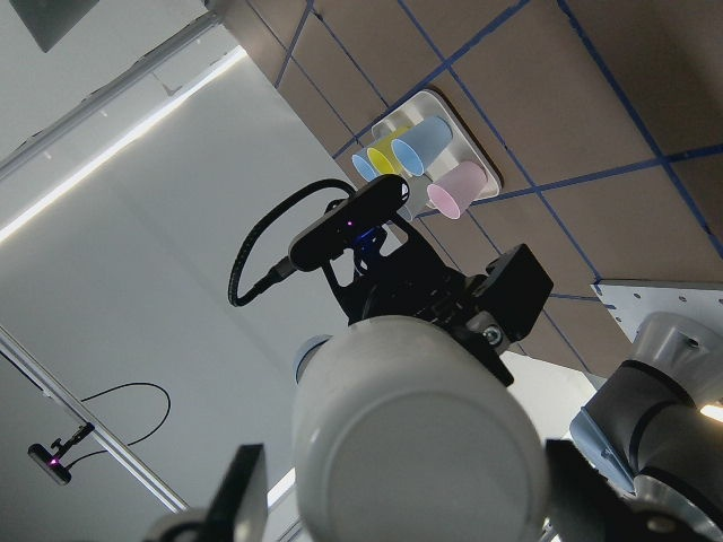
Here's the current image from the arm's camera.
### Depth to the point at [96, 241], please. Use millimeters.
Approximately 2180 millimeters

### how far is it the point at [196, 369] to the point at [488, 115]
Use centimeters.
Approximately 189.6 centimeters

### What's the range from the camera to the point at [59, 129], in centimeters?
Approximately 129.6 centimeters

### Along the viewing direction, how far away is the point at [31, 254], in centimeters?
Approximately 211.5 centimeters

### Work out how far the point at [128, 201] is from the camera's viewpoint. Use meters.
Approximately 2.207 meters

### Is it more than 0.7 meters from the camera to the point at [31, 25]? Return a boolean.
True

